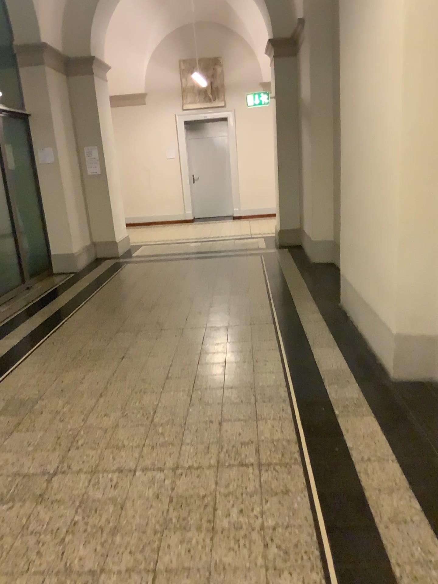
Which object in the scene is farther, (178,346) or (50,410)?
(178,346)

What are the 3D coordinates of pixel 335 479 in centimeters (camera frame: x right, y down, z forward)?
(53, 87, 218)

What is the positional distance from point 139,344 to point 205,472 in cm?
185

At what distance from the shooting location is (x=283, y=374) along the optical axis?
3.25m

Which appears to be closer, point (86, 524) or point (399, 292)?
point (86, 524)

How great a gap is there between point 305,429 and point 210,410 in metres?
0.58

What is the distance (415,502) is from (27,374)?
2735 millimetres

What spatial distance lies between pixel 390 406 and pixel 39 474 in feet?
6.26

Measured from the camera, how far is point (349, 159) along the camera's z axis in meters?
3.96

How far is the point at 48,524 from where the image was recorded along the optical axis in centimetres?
204

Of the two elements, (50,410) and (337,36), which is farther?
(337,36)

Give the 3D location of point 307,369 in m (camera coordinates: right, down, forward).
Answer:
(0.61, 0.57, 3.30)

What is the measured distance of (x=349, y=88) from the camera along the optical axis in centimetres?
381

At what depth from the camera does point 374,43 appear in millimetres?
3000

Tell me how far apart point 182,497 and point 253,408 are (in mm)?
829

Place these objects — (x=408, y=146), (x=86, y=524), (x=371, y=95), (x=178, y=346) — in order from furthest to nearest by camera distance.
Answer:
(x=178, y=346) > (x=371, y=95) > (x=408, y=146) > (x=86, y=524)

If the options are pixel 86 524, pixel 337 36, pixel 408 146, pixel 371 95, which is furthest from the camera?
pixel 337 36

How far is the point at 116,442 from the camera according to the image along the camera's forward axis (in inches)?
102

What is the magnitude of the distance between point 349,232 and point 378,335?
110 cm

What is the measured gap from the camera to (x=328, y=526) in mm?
1898

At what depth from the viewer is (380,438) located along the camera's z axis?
2453mm

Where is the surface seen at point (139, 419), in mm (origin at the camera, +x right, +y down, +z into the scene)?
(-457, 778, 2809)

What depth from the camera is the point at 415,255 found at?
2752 mm
